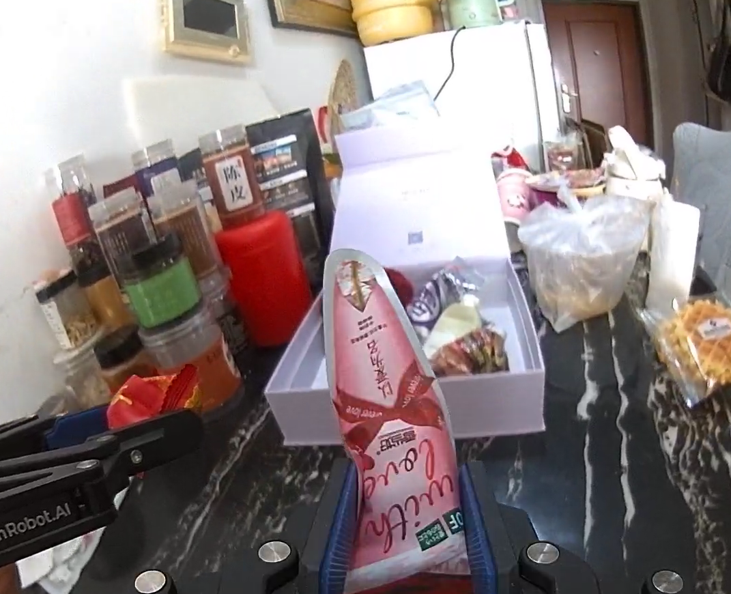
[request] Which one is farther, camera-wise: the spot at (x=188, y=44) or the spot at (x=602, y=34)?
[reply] The spot at (x=602, y=34)
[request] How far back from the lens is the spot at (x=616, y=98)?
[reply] 119.3 inches
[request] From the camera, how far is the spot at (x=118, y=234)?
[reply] 15.3 inches
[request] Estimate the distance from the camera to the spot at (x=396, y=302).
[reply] 6.2 inches
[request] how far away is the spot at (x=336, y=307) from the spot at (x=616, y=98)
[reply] 161.0 inches
